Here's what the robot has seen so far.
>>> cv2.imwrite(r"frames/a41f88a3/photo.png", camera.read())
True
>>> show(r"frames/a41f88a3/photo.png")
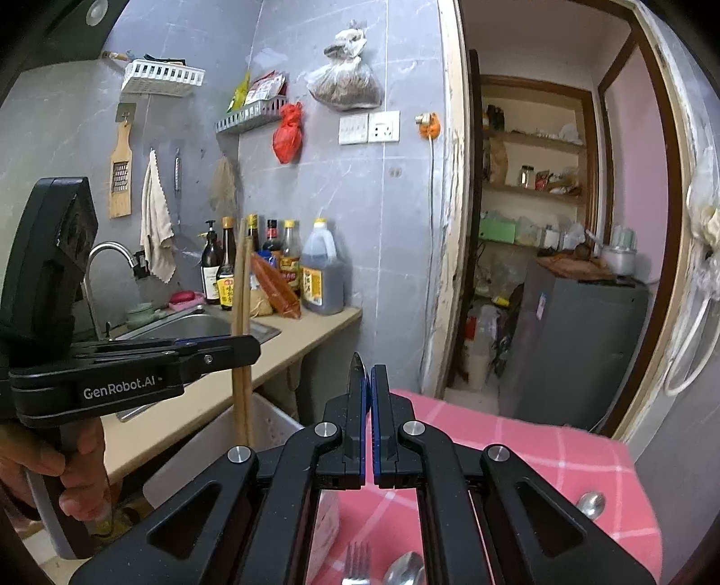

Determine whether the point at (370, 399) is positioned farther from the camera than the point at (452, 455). yes
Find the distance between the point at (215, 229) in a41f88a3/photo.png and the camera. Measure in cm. Estimated at 75.0 centimeters.
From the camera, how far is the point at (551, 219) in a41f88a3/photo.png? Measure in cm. Close to 154.1 centimeters.
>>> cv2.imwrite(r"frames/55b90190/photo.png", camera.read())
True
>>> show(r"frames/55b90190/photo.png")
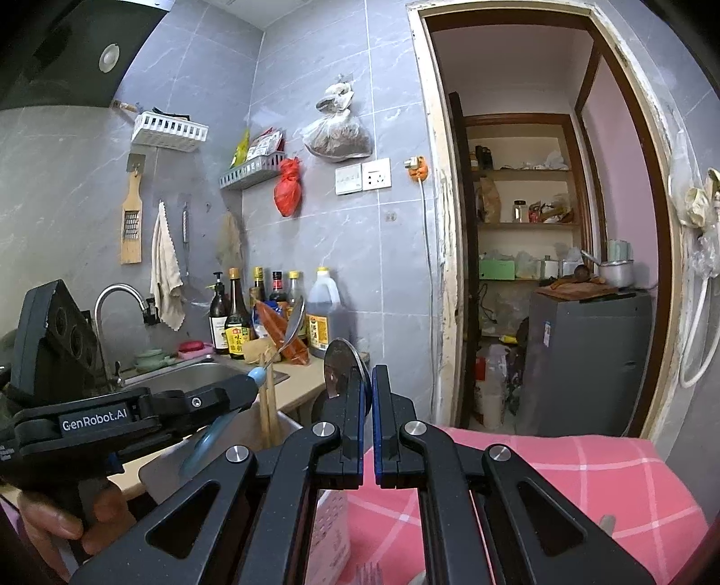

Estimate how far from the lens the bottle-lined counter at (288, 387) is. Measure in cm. I'd estimate 57.6 centimeters.
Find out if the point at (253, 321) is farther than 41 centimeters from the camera yes
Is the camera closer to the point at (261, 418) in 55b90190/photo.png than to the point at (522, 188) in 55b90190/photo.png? yes
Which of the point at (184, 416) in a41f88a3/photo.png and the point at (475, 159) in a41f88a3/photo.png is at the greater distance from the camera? The point at (475, 159) in a41f88a3/photo.png is further.
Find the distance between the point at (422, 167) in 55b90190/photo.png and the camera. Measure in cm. It's 63.9 centimeters away.
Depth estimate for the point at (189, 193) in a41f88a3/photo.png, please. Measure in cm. Its depth is about 73.2 centimeters.
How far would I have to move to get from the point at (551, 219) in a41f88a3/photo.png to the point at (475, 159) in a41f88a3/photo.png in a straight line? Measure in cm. Around 80.2 centimeters, point to point.
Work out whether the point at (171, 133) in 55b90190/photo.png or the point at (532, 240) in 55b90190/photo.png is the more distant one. The more distant is the point at (532, 240) in 55b90190/photo.png.
